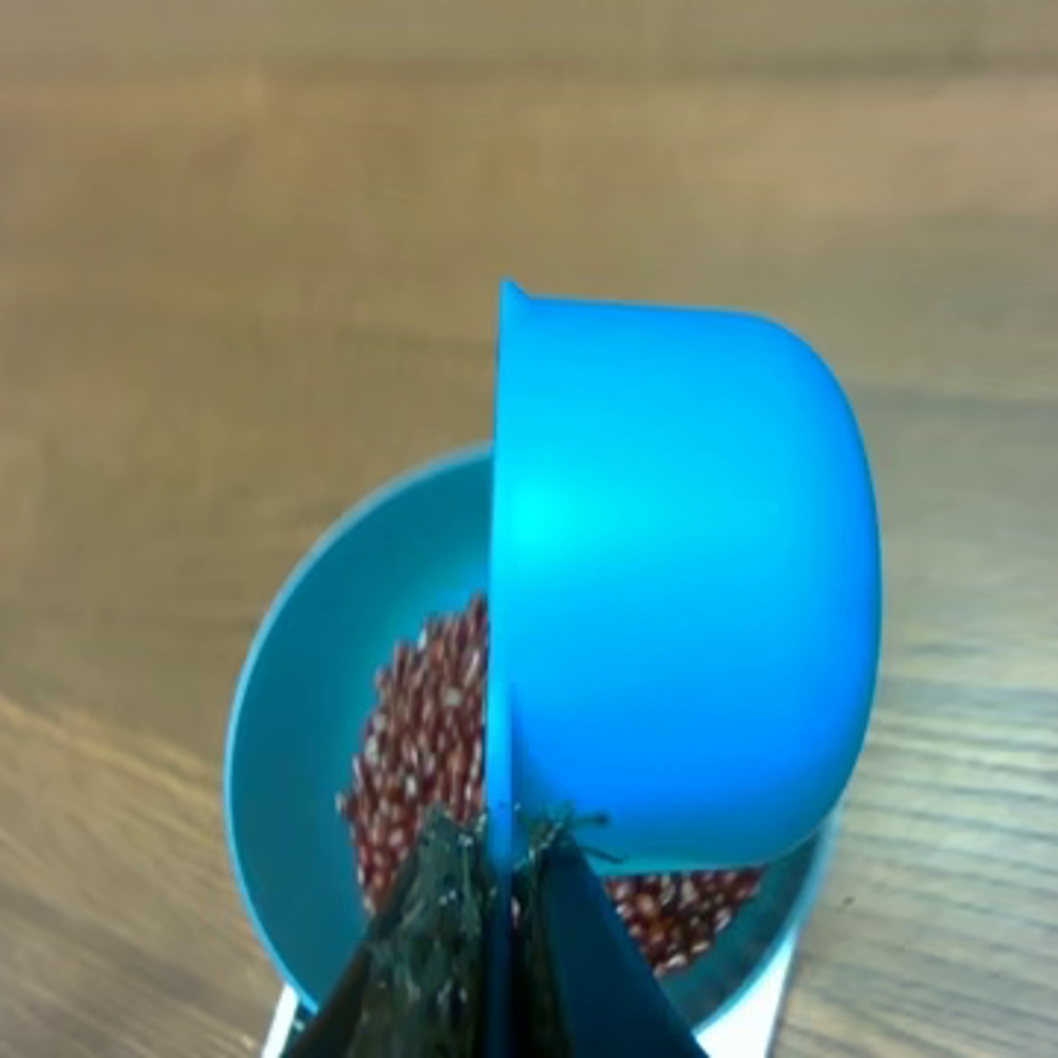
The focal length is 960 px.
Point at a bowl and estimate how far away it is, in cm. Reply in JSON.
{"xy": [395, 568], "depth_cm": 30.5}
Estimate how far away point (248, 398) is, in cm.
45.5
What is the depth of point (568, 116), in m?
0.465
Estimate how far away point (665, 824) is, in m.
0.115
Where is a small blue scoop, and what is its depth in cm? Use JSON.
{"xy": [683, 504], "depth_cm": 10.7}
